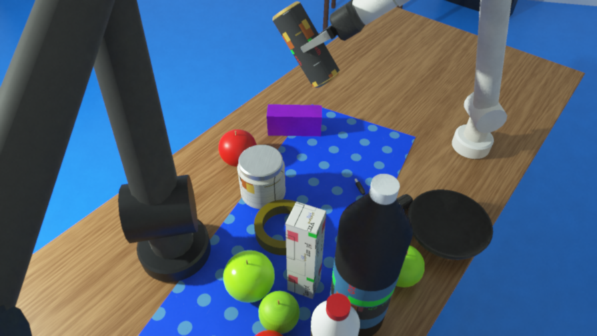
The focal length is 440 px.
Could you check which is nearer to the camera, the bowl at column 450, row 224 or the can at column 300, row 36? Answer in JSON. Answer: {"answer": "can"}
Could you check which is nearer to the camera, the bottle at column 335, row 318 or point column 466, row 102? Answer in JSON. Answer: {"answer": "bottle at column 335, row 318"}
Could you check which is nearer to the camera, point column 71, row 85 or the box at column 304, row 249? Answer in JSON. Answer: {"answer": "point column 71, row 85"}
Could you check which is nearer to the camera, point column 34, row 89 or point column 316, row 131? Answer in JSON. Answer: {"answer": "point column 34, row 89"}
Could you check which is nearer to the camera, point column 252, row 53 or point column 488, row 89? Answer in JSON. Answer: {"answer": "point column 488, row 89"}
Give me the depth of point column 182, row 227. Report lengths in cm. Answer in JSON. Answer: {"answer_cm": 64.7}
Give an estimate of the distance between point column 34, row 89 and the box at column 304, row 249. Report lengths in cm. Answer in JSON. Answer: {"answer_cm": 37.4}
